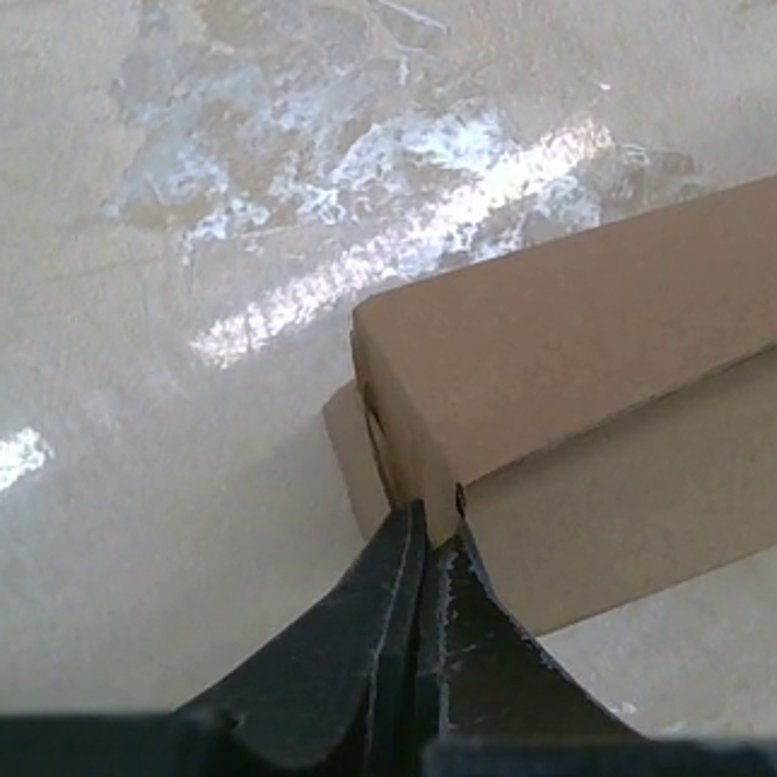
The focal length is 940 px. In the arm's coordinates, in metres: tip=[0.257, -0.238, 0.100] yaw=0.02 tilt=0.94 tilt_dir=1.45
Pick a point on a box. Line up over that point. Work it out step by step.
Box: pixel (650, 396)
Going straight down, the gripper lands at: (374, 510)
Gap right in the picture: about 0.028 m
Gap up in the picture: about 0.020 m
Picture right, in the arm's axes = (cos(yaw), sin(yaw)) = (cos(0.02), sin(0.02)) = (1.000, 0.020)
Picture up, in the arm's axes = (-sin(yaw), cos(yaw)) = (-0.020, 1.000)
Move = gap right * picture right + gap up * picture up = 0.028 * (1.000, 0.020) + 0.020 * (-0.020, 1.000) = (0.028, 0.021) m
Target = tip + move = (0.257, -0.238) + (0.028, 0.021) = (0.285, -0.217) m
Distance to move = sqrt(0.028^2 + 0.021^2) = 0.035 m
Lined up already (within 0.02 m)? 0.035 >= 0.02, so no
